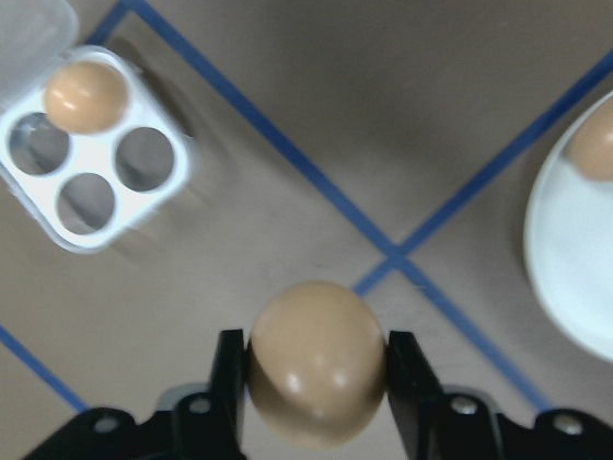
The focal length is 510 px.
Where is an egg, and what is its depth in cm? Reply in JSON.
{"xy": [317, 377], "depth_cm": 13.3}
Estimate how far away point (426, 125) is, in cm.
31.6
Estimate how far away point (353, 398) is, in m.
0.134
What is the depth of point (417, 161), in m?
0.320
